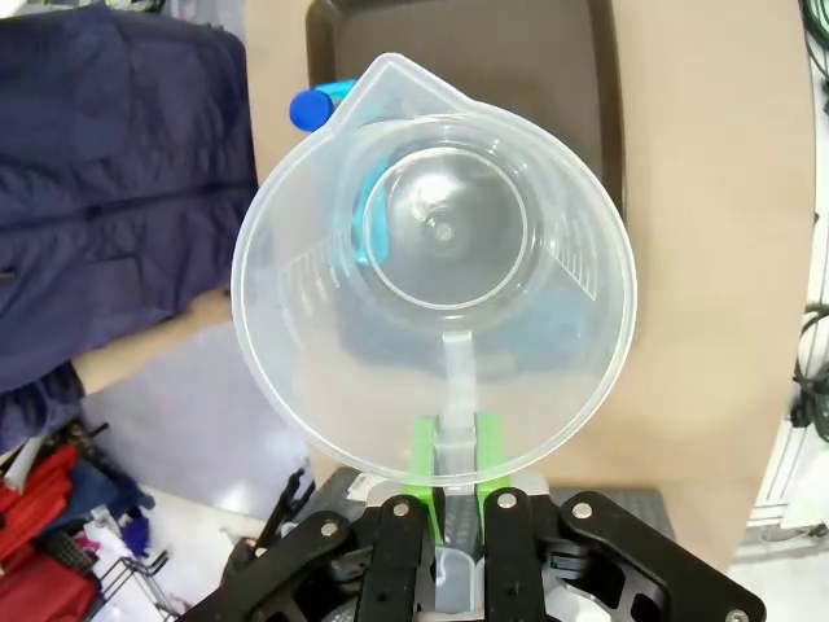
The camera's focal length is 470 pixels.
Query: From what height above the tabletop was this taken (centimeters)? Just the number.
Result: 45
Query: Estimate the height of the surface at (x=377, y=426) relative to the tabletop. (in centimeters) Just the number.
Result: 35
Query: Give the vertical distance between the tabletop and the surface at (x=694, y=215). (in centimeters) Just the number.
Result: 0
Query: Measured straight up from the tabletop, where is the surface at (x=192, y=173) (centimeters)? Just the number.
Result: 3
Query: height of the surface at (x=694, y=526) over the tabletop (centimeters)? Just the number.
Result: 0
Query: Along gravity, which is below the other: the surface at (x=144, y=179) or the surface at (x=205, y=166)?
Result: surface at (x=205, y=166)
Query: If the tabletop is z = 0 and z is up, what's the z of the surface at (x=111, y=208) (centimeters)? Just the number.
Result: 13
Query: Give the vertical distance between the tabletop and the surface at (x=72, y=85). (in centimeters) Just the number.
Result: 18
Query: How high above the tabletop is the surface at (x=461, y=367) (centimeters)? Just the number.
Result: 31
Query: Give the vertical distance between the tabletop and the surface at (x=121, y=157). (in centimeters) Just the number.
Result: 12
